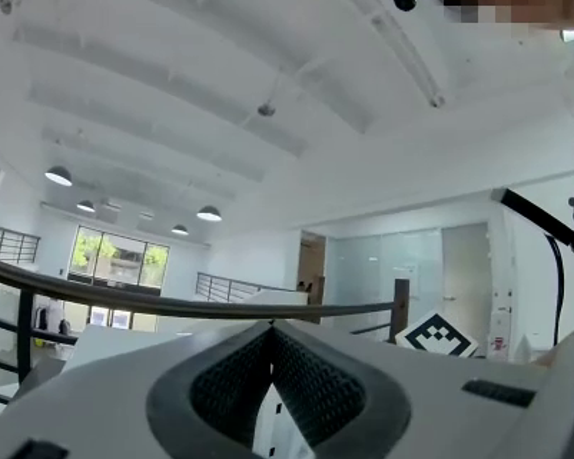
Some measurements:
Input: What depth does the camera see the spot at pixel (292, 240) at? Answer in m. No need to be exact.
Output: approximately 5.0 m
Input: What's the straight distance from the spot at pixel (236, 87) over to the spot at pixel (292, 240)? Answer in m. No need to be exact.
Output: approximately 3.3 m
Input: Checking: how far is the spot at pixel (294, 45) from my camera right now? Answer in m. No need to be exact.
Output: approximately 2.1 m
